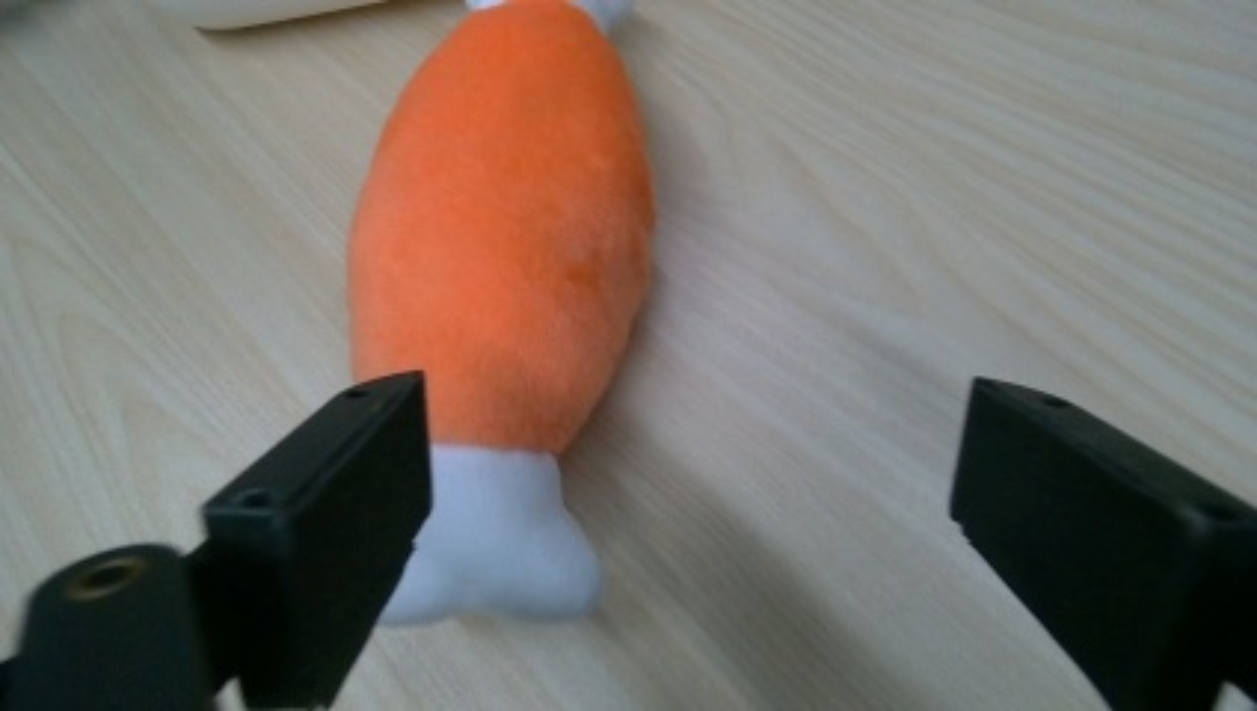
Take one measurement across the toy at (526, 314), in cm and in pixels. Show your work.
Actual size ≈ 6.5 cm
Endpoints: (351, 314), (638, 314)
Size in pixels = 638 - 351 = 287 px
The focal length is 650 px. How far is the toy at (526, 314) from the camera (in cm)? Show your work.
Depth = focal length × actual size / size in pixels = 650 × 6.5 / 287 = 14.7 cm
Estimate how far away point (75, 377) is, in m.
0.189
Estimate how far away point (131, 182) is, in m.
0.216
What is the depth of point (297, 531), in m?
0.061
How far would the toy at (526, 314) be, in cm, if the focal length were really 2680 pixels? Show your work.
Depth = focal length × actual size / size in pixels = 2680 × 6.5 / 287 = 60.7 cm
